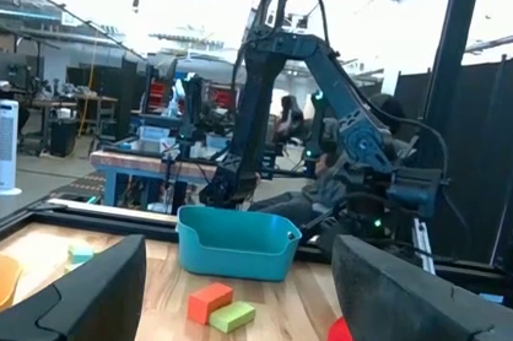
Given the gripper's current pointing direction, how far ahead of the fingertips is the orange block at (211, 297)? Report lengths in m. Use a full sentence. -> For the fingertips to be even with the orange block at (211, 297), the arm must advance 0.334 m.
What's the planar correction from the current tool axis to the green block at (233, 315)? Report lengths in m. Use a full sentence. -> To line the gripper up with the green block at (233, 315) in its own frame, it should move 0.022 m right and 0.268 m down.
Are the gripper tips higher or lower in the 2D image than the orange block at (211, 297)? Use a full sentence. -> The gripper tips are higher in the 2D image.
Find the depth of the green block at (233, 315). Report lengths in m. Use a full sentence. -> The camera sees the green block at (233, 315) at a depth of 0.499 m.
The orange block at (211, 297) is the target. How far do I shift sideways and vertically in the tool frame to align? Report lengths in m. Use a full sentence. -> Aligning the claw with the orange block at (211, 297) in the gripper's own frame takes 0.006 m left and 0.252 m down.
